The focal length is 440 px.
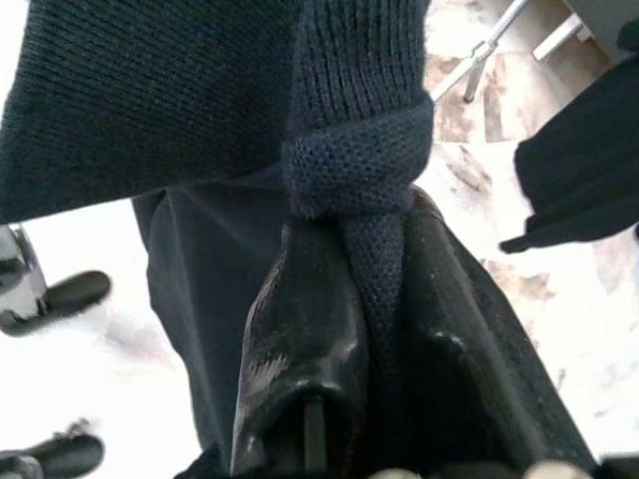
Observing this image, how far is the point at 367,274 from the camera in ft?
0.206

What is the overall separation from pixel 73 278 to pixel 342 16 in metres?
0.872

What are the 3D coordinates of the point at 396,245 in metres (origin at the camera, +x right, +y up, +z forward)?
(0.011, -0.001, 0.065)

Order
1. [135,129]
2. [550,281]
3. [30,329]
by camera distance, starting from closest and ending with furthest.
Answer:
1. [135,129]
2. [30,329]
3. [550,281]

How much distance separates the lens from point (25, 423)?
74.6cm

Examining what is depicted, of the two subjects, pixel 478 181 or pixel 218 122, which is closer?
pixel 218 122

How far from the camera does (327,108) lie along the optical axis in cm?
6.4

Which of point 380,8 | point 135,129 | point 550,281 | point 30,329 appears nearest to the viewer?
point 380,8

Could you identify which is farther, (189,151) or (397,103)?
(189,151)

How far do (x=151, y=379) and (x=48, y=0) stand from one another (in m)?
0.852

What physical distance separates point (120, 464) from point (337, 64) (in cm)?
89.8

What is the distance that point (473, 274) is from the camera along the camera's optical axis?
6.5 cm

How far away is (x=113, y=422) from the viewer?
782 millimetres

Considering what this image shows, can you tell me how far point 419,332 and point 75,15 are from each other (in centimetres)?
7.4

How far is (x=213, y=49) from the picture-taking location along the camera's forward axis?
0.079m

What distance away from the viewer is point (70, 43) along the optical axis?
0.236ft

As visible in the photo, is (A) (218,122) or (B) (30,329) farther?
(B) (30,329)

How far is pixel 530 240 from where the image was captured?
0.955m

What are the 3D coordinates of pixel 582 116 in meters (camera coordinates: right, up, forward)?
(0.543, 0.255, 0.895)

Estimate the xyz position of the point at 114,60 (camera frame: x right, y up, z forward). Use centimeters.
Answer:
(-3.6, 3.1, 7.5)

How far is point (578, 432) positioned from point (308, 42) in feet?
0.239

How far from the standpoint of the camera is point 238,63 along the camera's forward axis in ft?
0.268
